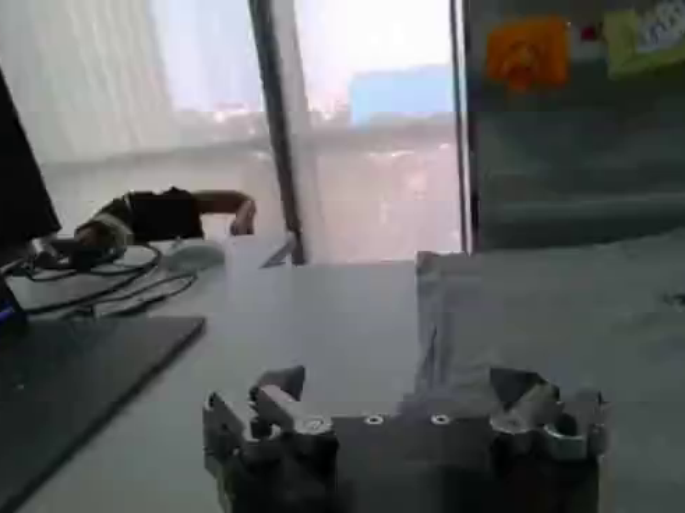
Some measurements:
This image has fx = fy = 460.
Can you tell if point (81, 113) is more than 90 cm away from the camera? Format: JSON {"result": true}
